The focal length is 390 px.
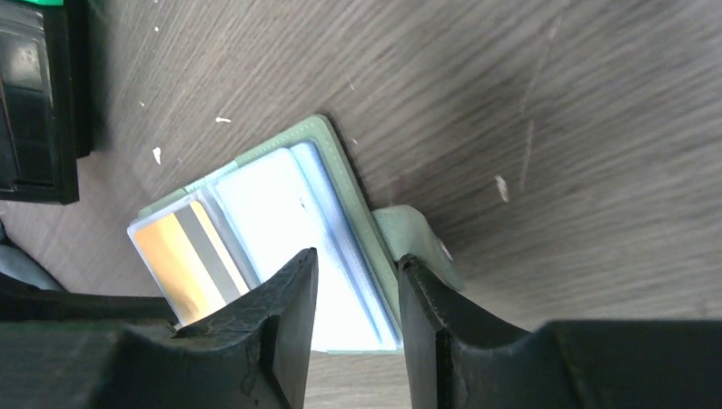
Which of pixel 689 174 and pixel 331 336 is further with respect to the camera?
pixel 331 336

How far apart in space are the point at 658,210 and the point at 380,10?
95mm

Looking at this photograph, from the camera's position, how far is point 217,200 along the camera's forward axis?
182mm

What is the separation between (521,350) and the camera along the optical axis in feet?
0.135

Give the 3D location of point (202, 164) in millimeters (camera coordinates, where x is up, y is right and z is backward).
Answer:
(20, -80, -198)

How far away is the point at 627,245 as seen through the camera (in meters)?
0.107

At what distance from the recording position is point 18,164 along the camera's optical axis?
0.210 metres

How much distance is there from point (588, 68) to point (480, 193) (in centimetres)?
4.5

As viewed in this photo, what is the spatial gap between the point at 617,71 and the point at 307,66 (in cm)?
9.5

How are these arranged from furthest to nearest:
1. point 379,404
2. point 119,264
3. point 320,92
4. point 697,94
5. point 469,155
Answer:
point 119,264
point 379,404
point 320,92
point 469,155
point 697,94

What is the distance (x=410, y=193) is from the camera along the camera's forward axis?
138 millimetres

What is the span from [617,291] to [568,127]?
0.051 metres

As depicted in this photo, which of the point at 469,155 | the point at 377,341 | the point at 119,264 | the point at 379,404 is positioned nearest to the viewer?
the point at 469,155

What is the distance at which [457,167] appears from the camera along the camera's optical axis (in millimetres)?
125

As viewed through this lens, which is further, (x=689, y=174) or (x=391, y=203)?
(x=391, y=203)

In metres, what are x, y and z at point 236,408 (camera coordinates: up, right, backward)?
(-0.032, -0.019, -0.060)

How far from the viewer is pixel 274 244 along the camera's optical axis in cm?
17.4

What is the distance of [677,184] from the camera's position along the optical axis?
0.095 meters

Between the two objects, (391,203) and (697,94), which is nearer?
(697,94)

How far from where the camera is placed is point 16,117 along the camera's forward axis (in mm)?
194

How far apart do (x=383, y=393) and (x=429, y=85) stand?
148 millimetres

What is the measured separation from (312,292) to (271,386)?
58 millimetres

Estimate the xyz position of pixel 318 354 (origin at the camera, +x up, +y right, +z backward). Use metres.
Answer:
(-0.080, -0.023, -0.209)
